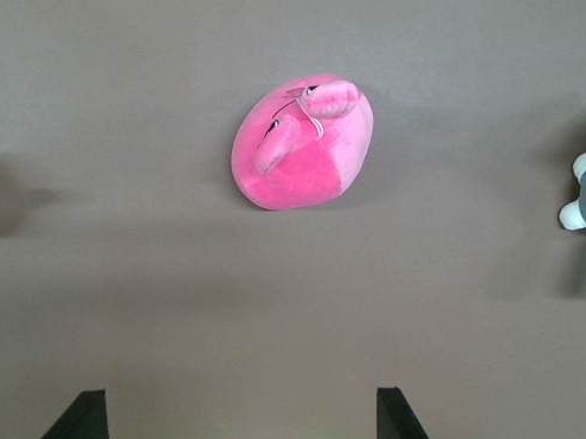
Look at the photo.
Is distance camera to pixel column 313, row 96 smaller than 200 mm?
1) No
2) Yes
1
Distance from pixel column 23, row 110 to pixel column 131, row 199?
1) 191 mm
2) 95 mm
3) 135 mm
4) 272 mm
1
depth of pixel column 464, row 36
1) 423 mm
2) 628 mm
2
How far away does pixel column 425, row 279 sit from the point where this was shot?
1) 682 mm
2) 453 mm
1
